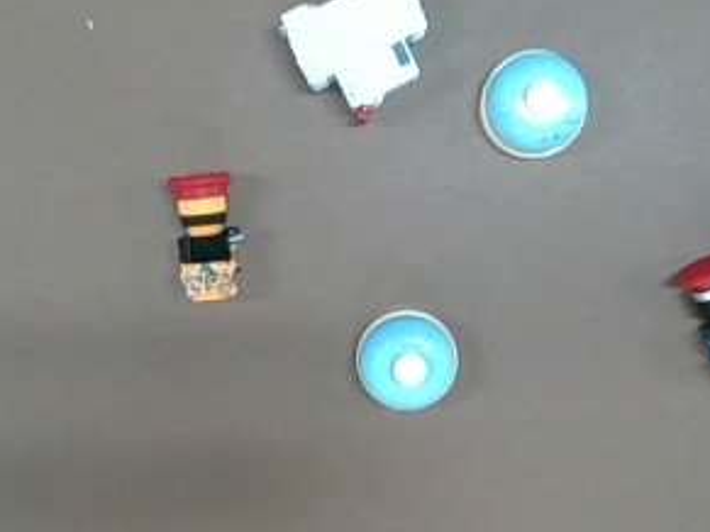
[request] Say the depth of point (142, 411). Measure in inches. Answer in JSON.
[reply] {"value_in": 24.0}
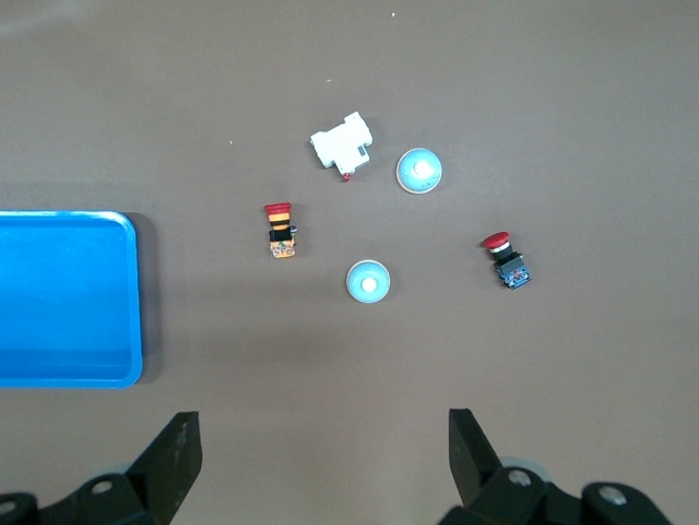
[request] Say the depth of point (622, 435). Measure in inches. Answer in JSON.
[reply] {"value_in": 25.5}
